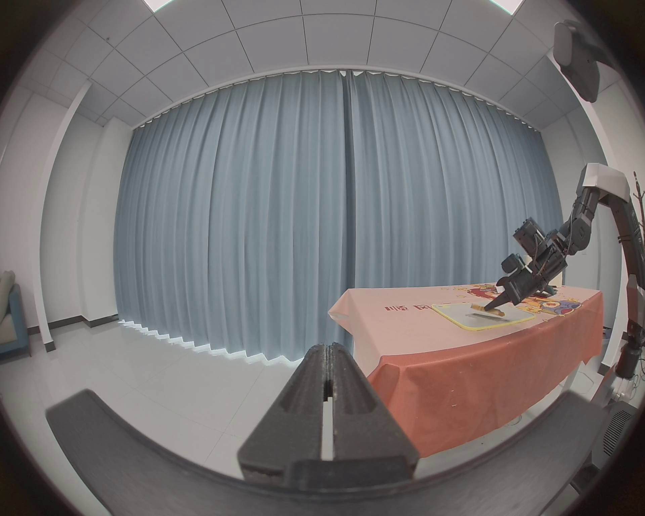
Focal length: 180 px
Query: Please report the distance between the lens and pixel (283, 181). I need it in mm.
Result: 1338
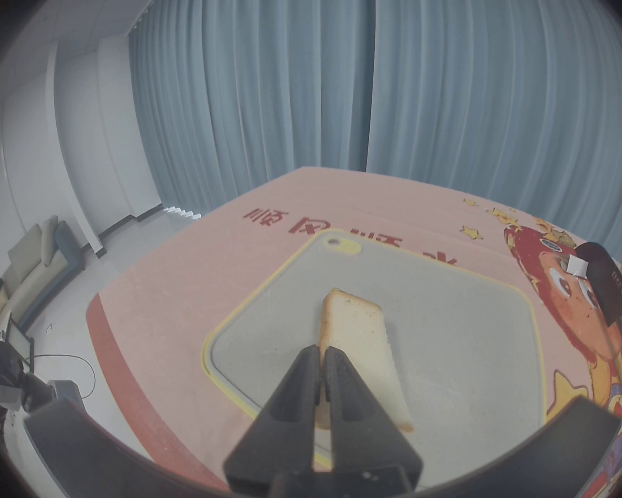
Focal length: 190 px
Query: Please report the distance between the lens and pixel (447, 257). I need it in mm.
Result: 185
